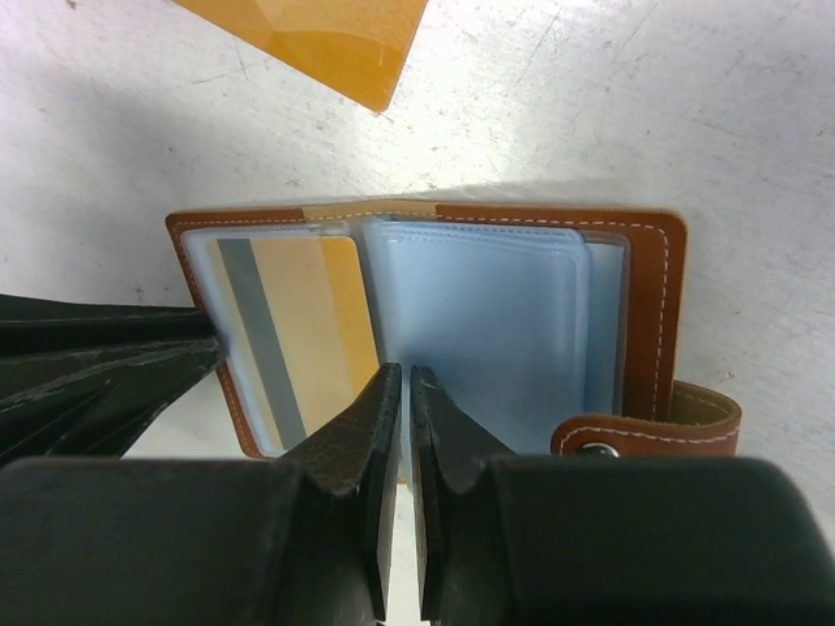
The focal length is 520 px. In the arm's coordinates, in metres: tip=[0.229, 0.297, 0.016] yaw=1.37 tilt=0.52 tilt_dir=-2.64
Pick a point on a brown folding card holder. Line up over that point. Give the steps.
Brown folding card holder: at (709, 431)
Where the gripper would land: (422, 349)
Offset right in the picture ~ 0.075 m
Offset up in the picture ~ 0.013 m (as if seen from straight overhead; perspective puts the point's pixel below the landing spot)
Picture right, in the arm's axes = (cos(yaw), sin(yaw)) = (cos(1.37), sin(1.37)) = (0.199, 0.980)
Picture up, in the arm's axes = (-sin(yaw), cos(yaw)) = (-0.980, 0.199)
Move = offset right * picture right + offset up * picture up = 0.075 * (0.199, 0.980) + 0.013 * (-0.980, 0.199) = (0.002, 0.076) m
New position = tip + move = (0.229, 0.297) + (0.002, 0.076) = (0.231, 0.373) m
Length of the move = sqrt(0.002**2 + 0.076**2) = 0.076 m
Already lined up (within 0.02 m)? 0.076 >= 0.02, so no
